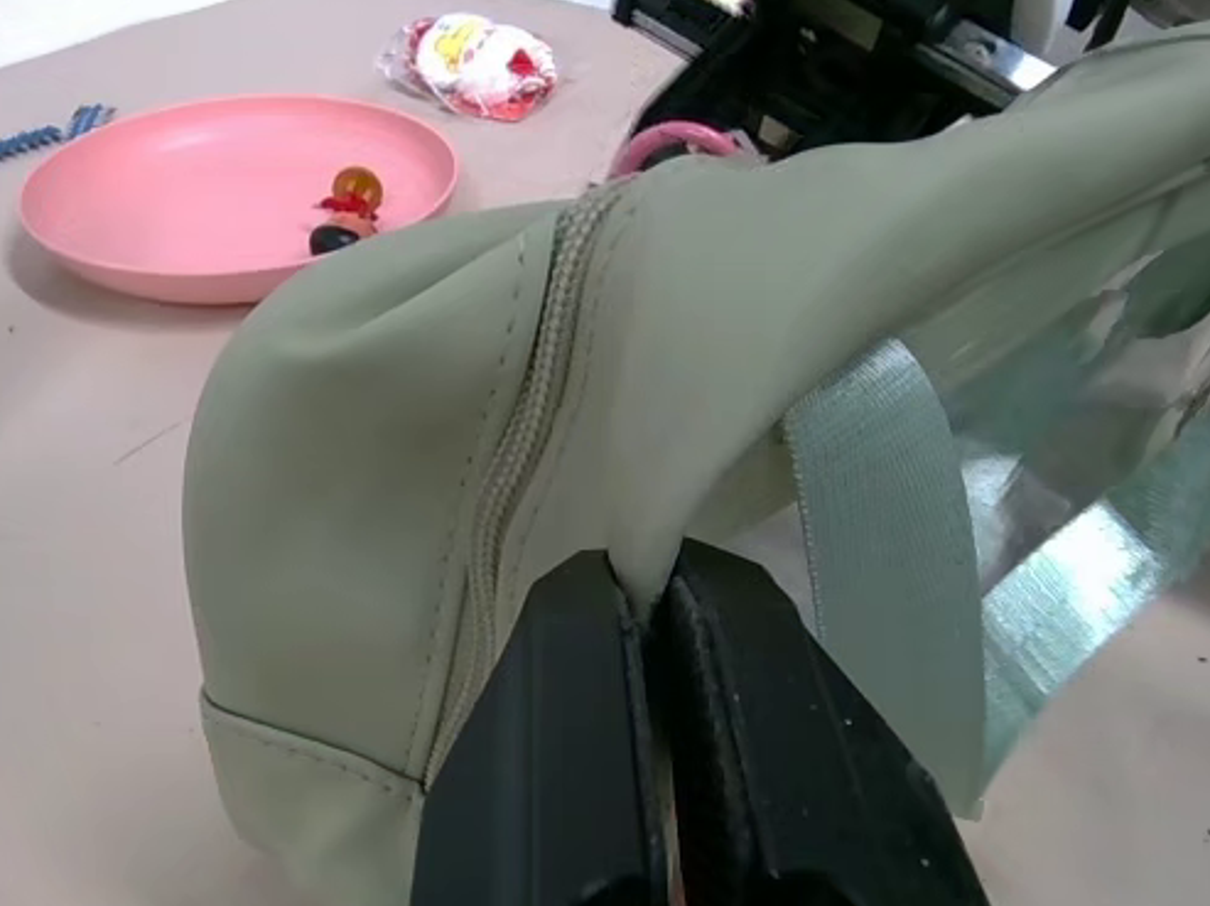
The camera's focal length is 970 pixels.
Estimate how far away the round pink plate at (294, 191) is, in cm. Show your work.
Actual size ≈ 19.0 cm
Edges: (28, 230), (458, 168)
Size in pixels = √((458 − 28)² + (230 − 168)²) = 434 px
Depth = focal length × actual size ÷ size in pixels = 970 × 19.0 ÷ 434 = 42.5 cm
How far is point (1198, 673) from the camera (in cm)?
26.6
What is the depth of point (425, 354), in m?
0.115
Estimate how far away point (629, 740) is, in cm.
6.6
